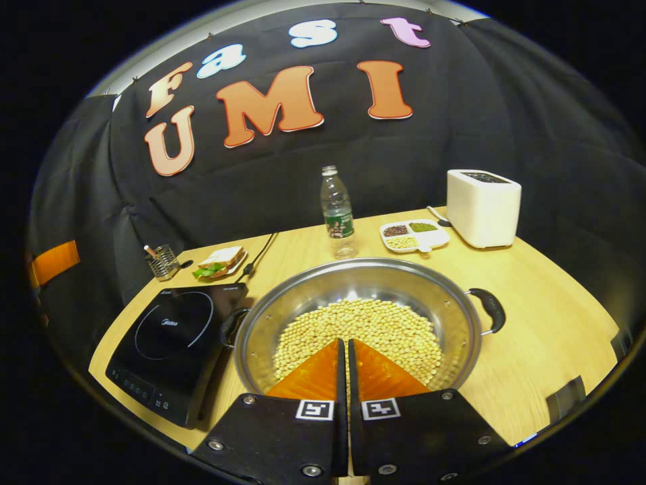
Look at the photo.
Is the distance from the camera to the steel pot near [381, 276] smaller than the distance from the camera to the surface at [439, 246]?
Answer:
yes
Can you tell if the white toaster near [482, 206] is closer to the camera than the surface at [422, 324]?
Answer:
no
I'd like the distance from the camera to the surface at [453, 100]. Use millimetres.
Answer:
around 548 mm
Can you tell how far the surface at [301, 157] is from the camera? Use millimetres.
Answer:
around 706 mm
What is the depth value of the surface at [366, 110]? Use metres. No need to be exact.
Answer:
around 0.62 m
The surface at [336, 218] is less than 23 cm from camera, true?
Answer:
no
